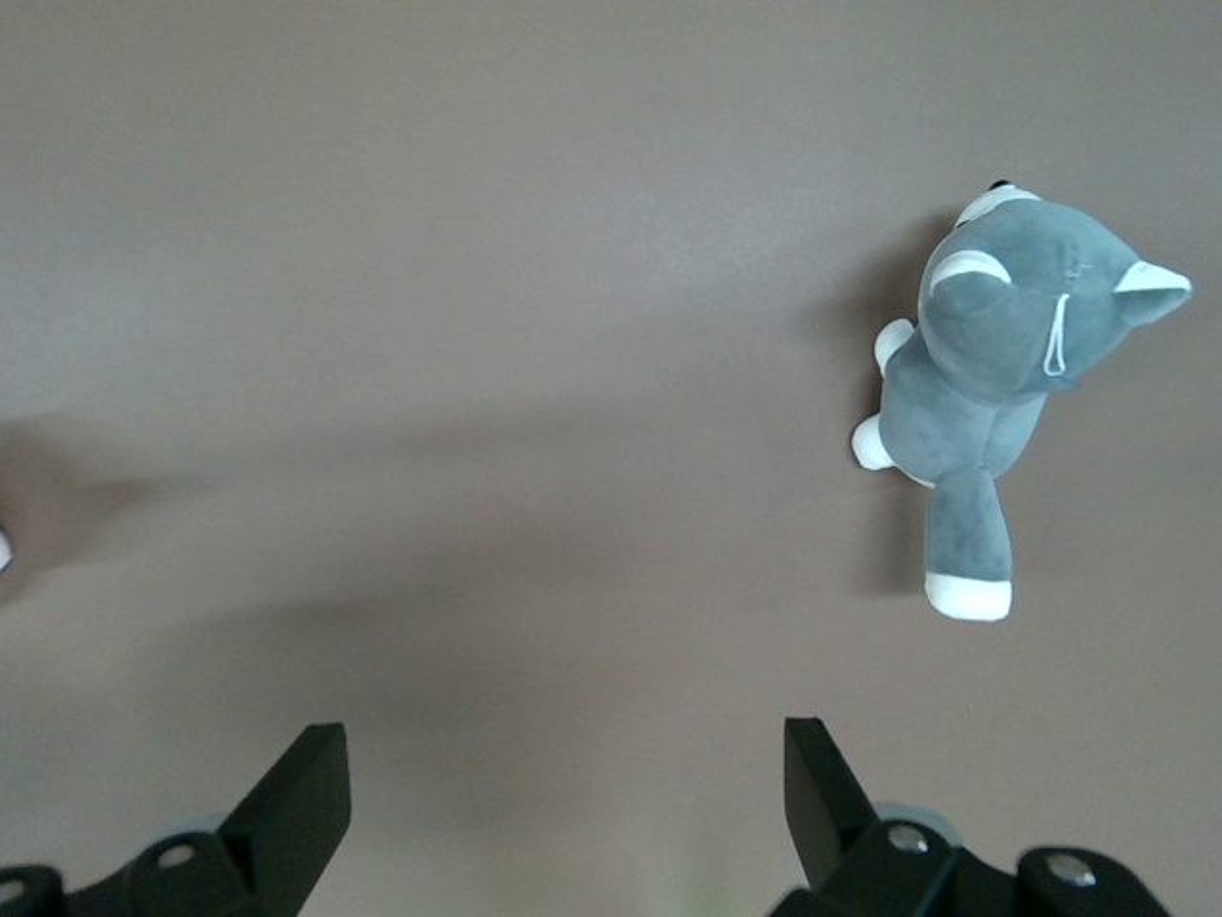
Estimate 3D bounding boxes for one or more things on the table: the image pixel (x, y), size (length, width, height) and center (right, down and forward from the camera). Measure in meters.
- gray plush toy: [1026, 295]; [0.256, 0.125, 0.152]; [0.222, -0.039, 0.479] m

